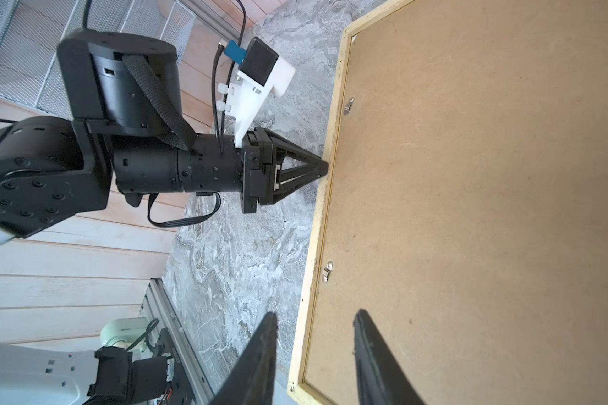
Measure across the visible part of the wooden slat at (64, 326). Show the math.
Actual size ≈ 7.3 cm
Endpoints: (64, 307), (65, 337)
Size in the image = √((65 - 64)² + (337 - 307)²) = 30 px
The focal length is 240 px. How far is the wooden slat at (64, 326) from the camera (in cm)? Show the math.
Distance from the camera = focal length × actual size / size in the image = 240 × 7.3 / 30 = 58.4 cm
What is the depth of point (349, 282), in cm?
24.9
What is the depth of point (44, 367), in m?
0.308
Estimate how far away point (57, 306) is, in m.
0.580
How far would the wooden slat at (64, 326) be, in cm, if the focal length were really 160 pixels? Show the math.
Distance from the camera = focal length × actual size / size in the image = 160 × 7.3 / 30 = 38.9 cm
